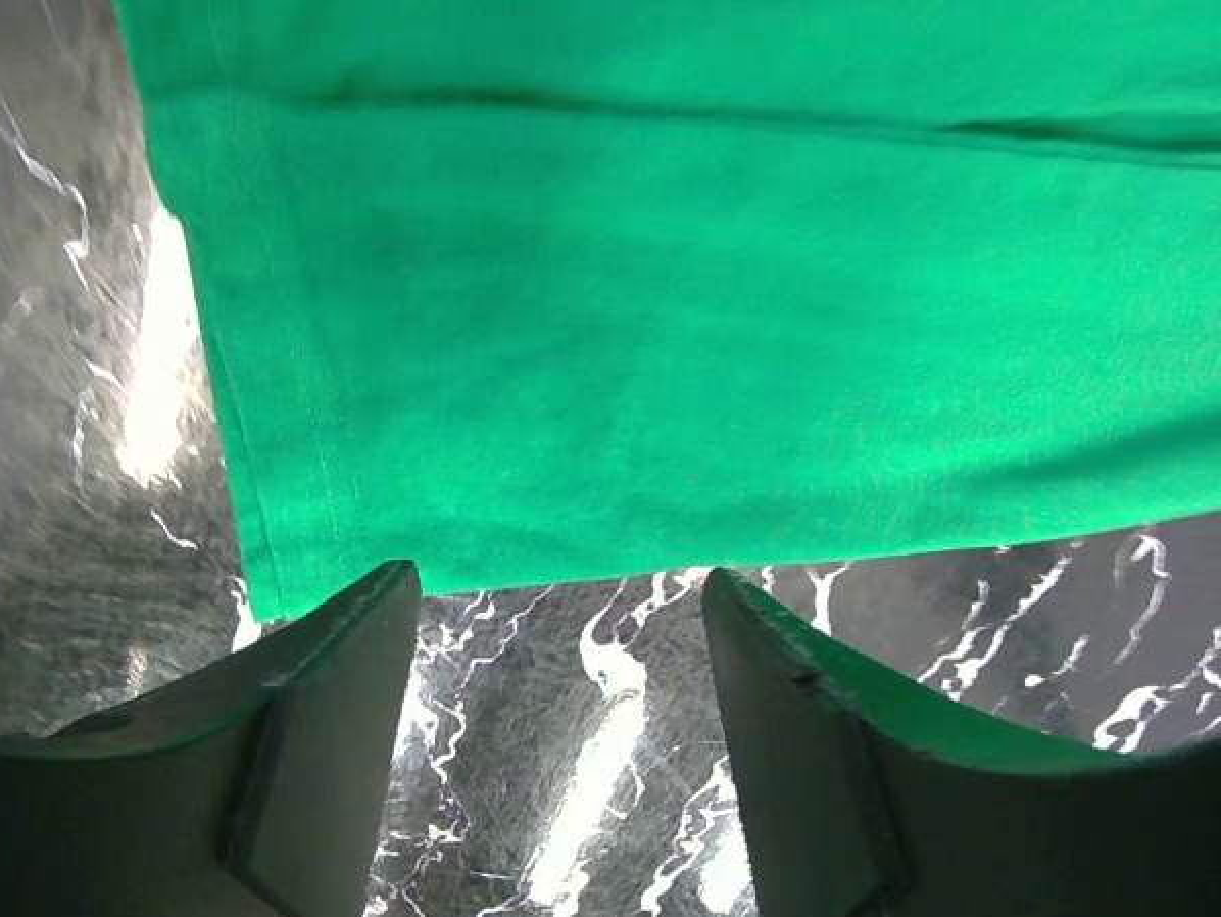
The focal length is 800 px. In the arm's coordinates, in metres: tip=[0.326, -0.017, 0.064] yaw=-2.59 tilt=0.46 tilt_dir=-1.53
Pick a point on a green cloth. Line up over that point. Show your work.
Green cloth: at (593, 280)
Going straight down, the gripper lands at: (516, 473)
Error right in the image ≈ 0.017 m
Error up in the image ≈ 0.046 m
Image right, in the arm's axes = (cos(yaw), sin(yaw)) = (cos(-2.59), sin(-2.59)) = (-0.852, -0.524)
Image up, in the arm's axes = (-sin(yaw), cos(yaw)) = (0.524, -0.852)
Move = error right × image right + error up × image up = 0.017 × (-0.852, -0.524) + 0.046 × (0.524, -0.852) = (0.010, -0.048) m
Target = tip + move = (0.326, -0.017) + (0.010, -0.048) = (0.336, -0.065) m
Distance to move = √(0.010² + (-0.048)²) = 0.049 m
Lined up to begin with (within 0.02 m)? 0.049 ≥ 0.02, so no
